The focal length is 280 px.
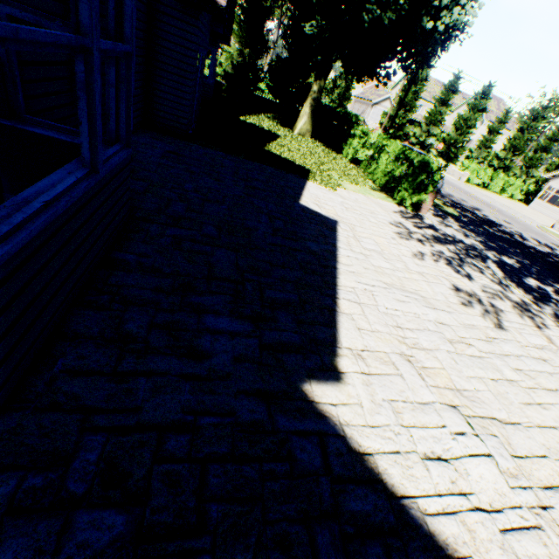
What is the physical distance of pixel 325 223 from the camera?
21.6 ft

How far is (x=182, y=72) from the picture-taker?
304 inches

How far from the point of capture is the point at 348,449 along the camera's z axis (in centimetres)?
238

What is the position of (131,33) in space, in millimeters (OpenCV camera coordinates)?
(-1509, -2507, 2850)

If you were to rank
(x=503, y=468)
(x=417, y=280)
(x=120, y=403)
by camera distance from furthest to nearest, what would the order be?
(x=417, y=280), (x=503, y=468), (x=120, y=403)

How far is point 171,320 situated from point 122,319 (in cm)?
44

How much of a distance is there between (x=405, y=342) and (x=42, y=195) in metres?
4.22

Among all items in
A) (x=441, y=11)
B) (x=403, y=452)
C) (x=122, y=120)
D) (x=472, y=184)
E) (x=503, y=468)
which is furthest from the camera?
(x=472, y=184)

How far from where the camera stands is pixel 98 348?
2387mm

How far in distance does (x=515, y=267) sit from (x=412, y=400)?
8.15m

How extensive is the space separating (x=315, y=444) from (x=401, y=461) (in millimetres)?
802

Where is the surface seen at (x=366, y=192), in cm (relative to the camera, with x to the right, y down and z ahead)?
(331, -331, 1063)

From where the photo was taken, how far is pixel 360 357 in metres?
3.32

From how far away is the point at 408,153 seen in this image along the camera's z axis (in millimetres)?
10336

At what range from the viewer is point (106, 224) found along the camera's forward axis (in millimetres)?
3166

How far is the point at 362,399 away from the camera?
284 centimetres

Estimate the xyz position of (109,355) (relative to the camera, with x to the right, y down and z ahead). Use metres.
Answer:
(-1.44, 0.65, 2.37)

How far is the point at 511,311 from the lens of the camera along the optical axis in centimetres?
589

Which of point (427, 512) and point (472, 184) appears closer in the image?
point (427, 512)

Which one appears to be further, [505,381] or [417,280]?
[417,280]

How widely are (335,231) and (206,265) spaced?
3513 mm

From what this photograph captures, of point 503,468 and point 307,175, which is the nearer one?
point 503,468

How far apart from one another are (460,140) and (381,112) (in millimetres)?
19339
